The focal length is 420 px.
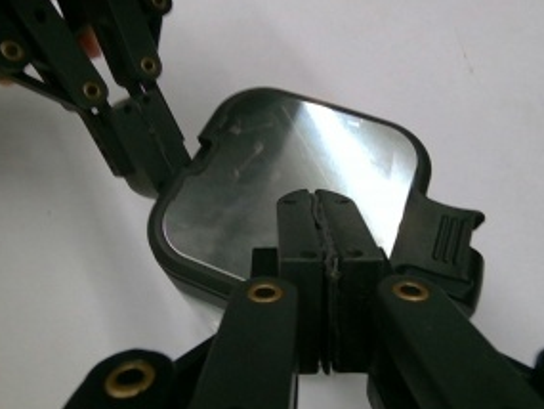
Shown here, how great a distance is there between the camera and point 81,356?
0.186 meters

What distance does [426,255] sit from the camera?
0.104m

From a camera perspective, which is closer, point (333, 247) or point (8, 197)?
point (333, 247)

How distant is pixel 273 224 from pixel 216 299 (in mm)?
22

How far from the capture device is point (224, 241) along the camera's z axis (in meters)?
0.109

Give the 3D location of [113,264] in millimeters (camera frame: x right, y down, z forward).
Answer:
(-79, 30, 207)

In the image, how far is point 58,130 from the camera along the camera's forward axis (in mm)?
251

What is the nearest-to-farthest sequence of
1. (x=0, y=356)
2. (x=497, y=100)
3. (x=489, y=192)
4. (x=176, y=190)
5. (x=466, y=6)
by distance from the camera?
(x=176, y=190), (x=0, y=356), (x=489, y=192), (x=497, y=100), (x=466, y=6)

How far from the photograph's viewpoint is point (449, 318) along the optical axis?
6.4cm

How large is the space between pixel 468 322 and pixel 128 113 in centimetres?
11.6

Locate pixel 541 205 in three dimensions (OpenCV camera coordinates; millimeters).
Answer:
(142, 0, 216)

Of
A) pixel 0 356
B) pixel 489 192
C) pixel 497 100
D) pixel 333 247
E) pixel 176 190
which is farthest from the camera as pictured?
pixel 497 100

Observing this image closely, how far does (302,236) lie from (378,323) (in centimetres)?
2.3

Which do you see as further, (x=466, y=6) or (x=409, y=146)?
(x=466, y=6)

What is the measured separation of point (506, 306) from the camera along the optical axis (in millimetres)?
191

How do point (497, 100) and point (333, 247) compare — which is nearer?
point (333, 247)

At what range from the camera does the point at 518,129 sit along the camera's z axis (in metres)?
0.242

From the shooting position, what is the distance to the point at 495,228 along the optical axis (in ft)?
0.691

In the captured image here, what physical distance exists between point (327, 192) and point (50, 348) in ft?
0.507

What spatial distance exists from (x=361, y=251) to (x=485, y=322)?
0.143 m

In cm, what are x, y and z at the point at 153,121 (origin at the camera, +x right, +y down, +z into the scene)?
(-4.0, -2.8, 14.2)

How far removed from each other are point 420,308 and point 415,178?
0.064 m

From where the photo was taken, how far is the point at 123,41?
0.439ft
